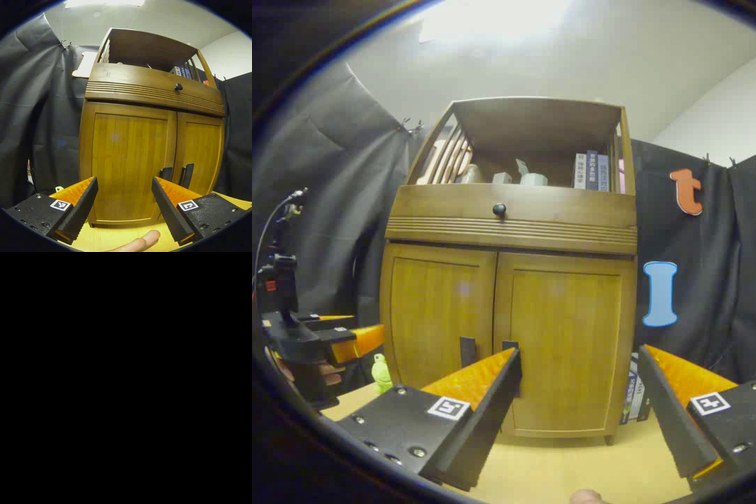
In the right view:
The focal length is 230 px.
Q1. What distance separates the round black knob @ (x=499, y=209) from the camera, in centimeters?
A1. 43.0

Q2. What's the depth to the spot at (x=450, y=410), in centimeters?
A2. 7.2

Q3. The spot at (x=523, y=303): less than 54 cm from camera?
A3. yes

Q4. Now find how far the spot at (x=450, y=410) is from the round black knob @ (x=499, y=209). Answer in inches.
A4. 15.6

